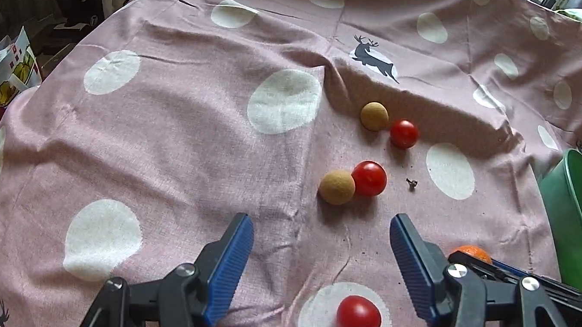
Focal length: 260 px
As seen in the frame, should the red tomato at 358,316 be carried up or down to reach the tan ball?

up

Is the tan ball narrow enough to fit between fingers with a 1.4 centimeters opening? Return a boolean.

False

